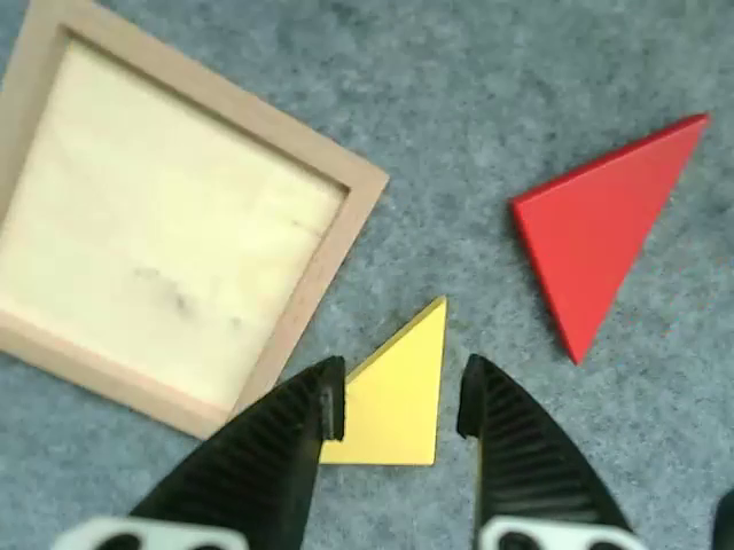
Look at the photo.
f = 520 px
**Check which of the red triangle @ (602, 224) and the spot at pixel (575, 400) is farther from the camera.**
spot at pixel (575, 400)

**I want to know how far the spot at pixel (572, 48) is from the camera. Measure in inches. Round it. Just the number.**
7

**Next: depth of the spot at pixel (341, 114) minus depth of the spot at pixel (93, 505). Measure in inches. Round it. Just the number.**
-2

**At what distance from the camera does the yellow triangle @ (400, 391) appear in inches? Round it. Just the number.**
8

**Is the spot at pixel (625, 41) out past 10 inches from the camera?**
no

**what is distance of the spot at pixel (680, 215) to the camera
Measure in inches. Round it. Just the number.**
7

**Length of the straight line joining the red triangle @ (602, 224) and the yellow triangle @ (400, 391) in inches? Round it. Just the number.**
4

